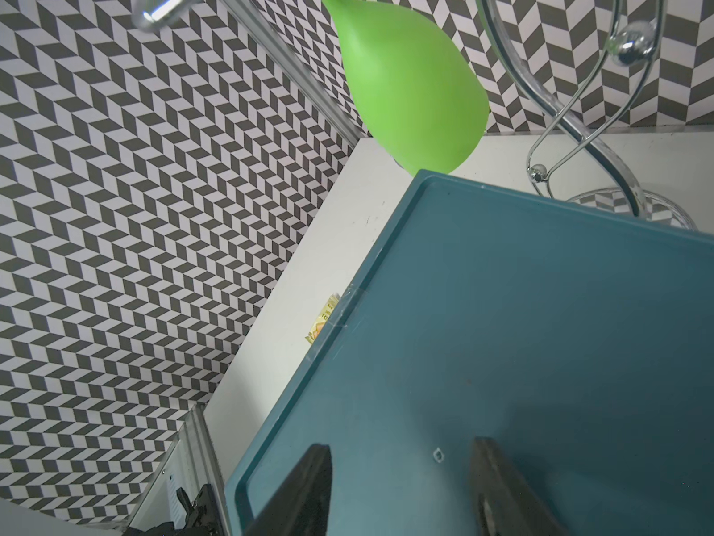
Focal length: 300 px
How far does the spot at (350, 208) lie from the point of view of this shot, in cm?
66.4 cm.
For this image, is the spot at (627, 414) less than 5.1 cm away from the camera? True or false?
False.
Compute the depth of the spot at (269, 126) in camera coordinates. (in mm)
689 mm.
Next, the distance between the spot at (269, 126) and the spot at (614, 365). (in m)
0.734 m.
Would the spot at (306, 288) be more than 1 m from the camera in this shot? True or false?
False.
